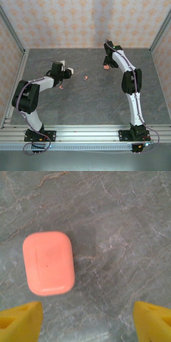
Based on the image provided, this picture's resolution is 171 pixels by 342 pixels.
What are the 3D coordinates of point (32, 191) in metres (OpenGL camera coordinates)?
(-0.052, 0.064, -0.135)

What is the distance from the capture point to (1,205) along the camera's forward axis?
0.136 m

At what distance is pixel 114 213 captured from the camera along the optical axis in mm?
140

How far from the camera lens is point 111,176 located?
13.5 cm

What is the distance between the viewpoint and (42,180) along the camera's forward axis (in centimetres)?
13.4

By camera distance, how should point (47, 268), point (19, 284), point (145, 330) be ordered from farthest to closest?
point (19, 284)
point (47, 268)
point (145, 330)

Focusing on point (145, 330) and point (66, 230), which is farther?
point (66, 230)

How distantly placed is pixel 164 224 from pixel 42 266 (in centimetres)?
12.8

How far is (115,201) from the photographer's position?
0.138 m

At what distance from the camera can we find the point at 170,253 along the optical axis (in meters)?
0.146

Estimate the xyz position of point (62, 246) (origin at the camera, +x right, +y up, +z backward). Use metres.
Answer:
(-0.021, 0.009, -0.123)

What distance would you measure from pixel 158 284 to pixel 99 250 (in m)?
0.075

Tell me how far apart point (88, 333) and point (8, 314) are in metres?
0.110

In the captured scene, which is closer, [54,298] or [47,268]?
[47,268]

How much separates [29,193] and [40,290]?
0.094 m

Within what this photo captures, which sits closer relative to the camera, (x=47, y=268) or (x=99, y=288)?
(x=47, y=268)

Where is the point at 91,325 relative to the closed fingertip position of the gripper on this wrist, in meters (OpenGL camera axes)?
(0.005, -0.042, -0.061)

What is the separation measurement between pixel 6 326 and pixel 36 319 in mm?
17

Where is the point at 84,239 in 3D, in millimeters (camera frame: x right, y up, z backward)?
(-1, 18, -142)

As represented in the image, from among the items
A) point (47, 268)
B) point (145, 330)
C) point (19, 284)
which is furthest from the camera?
point (19, 284)

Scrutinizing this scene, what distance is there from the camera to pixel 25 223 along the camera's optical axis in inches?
5.47

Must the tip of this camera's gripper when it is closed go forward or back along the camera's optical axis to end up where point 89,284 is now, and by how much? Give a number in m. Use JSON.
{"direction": "forward", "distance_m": 0.055}

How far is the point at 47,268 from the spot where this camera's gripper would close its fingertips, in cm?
5.3

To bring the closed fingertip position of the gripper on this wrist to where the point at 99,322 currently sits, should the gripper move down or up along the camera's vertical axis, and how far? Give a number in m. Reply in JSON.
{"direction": "down", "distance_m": 0.039}

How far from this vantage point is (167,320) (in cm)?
7.0

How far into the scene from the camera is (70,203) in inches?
5.41

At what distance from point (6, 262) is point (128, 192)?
0.143 m
